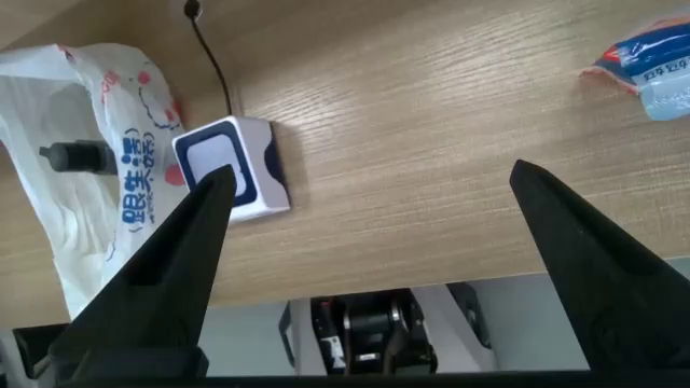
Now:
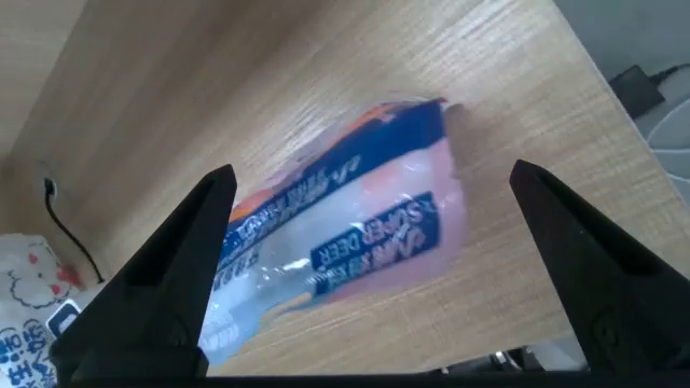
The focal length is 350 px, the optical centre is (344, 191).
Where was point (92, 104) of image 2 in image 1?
out of view
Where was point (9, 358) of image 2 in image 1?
[131, 160]
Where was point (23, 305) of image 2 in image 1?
[147, 114]
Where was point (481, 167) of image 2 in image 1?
out of view
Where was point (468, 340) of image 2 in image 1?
[662, 233]
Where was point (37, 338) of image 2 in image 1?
[149, 155]
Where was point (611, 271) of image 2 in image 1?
on the gripper
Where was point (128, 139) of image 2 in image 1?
out of view
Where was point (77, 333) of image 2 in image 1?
on the gripper
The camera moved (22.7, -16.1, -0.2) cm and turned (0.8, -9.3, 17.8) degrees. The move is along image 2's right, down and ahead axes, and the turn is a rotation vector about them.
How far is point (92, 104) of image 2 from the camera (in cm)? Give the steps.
In image 1: out of view, so can't triangulate
Depth by eye ≈ 40.8 cm
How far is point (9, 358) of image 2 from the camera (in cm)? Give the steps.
In image 1: (131, 160)
Lens distortion: too large to triangulate
Depth by eye ≈ 39.9 cm
